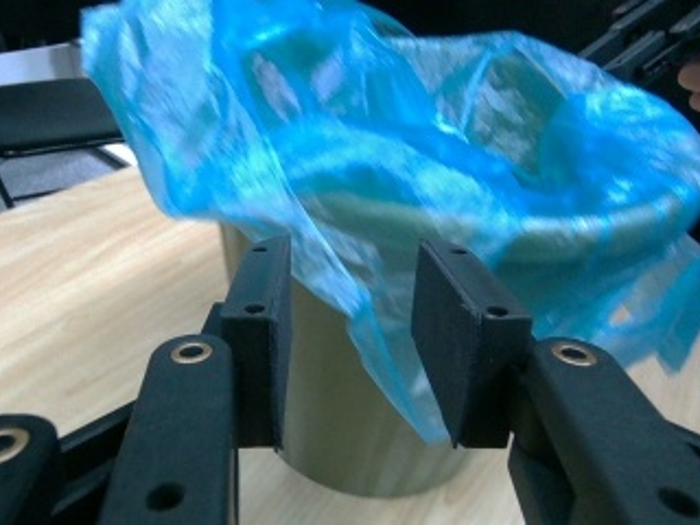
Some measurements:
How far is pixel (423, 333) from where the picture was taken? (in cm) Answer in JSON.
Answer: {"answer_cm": 10.6}
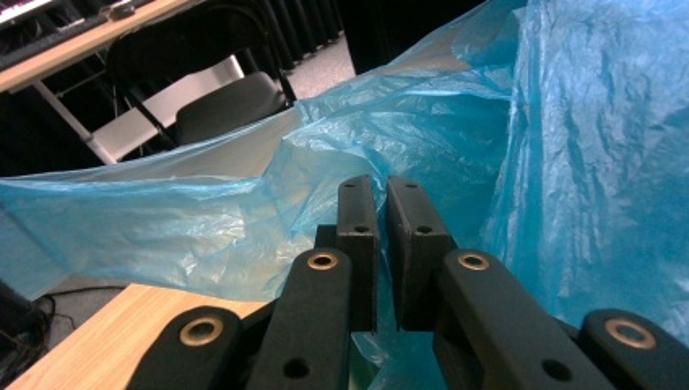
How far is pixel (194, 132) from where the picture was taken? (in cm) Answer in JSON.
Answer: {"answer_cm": 113.2}
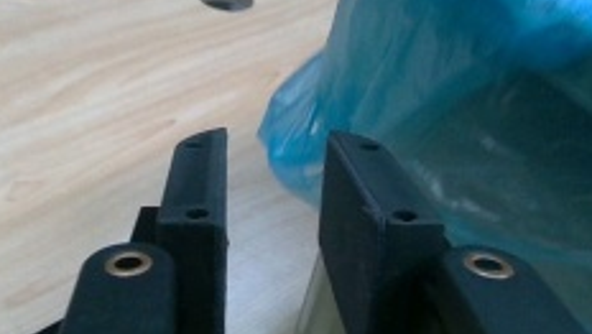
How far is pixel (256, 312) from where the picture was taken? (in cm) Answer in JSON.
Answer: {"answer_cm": 26.2}
